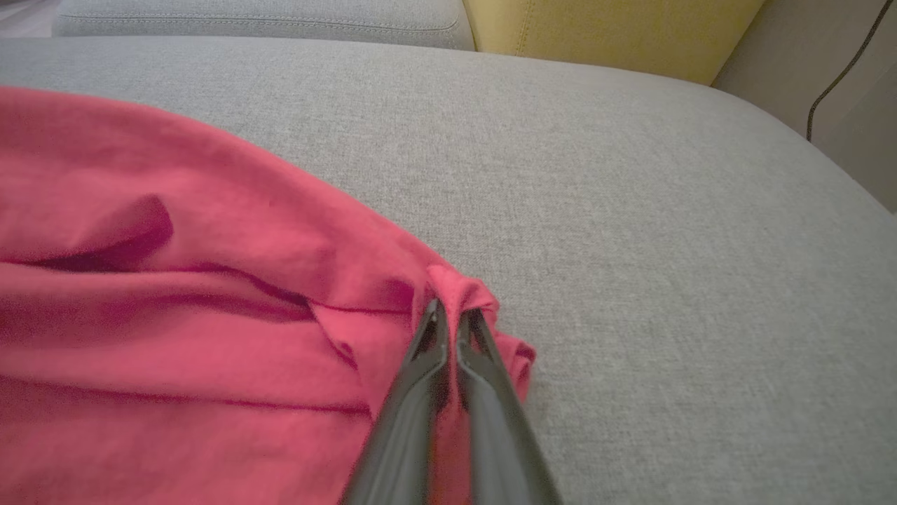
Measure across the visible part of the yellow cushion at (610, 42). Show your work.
Actual size ≈ 33.4 cm
Opposite edges: (476, 42), (736, 42)
Size in pixels = 736 - 476 = 260 px
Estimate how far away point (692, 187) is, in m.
0.20
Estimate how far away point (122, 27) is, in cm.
38.8
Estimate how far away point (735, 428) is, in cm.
11.6
